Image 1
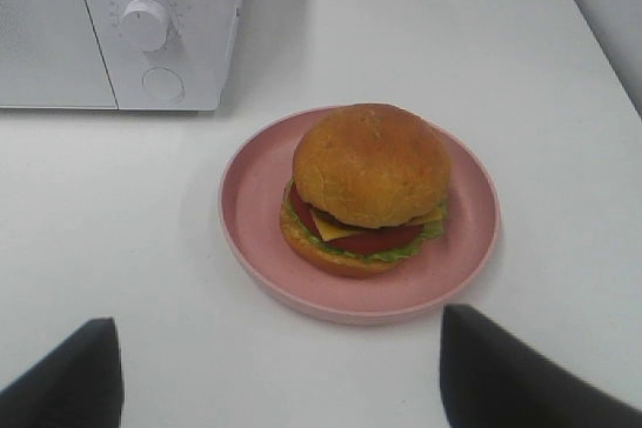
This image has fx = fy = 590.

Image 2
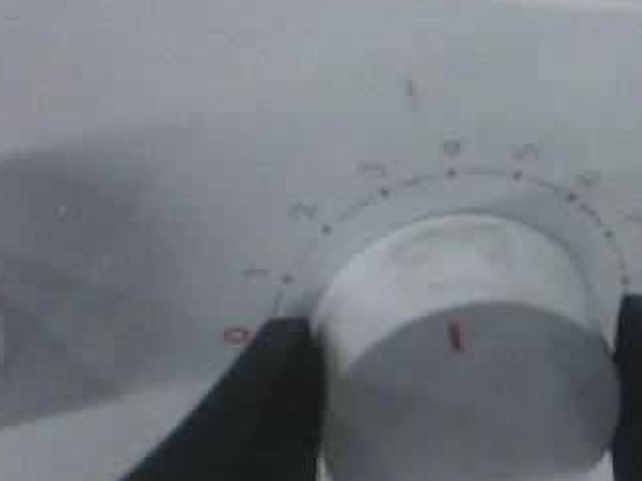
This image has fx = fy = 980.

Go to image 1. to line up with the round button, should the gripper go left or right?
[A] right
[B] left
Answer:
B
